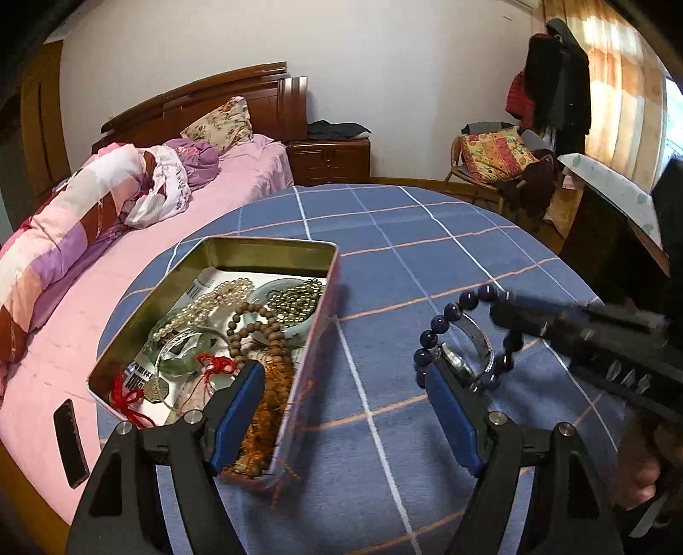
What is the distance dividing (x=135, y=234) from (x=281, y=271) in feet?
2.552

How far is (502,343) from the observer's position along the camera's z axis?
20.2 cm

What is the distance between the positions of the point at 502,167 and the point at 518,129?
1.219 feet

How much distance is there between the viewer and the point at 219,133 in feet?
4.093

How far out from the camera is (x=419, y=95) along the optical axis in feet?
4.980

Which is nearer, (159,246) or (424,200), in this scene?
(424,200)

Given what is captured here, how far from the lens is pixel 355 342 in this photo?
0.211 metres

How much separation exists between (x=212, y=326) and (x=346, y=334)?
11.4 centimetres

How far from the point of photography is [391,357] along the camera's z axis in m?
0.200

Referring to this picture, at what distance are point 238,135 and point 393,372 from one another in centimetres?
163.7

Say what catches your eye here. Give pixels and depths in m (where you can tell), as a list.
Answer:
- blue checked cloth (427,264): 0.284 m
- tin (298,341)
- metal watch (462,364): 0.166 m

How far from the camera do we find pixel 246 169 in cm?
109.5

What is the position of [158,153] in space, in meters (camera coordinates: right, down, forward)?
(-0.795, -0.604, 0.791)

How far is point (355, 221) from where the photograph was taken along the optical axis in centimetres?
34.8

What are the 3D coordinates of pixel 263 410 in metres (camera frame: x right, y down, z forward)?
(-0.046, 0.066, 0.135)

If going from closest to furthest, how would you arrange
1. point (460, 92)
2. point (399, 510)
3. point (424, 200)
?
point (399, 510), point (424, 200), point (460, 92)

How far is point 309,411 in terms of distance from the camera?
0.542 ft

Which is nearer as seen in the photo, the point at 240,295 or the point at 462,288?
the point at 240,295
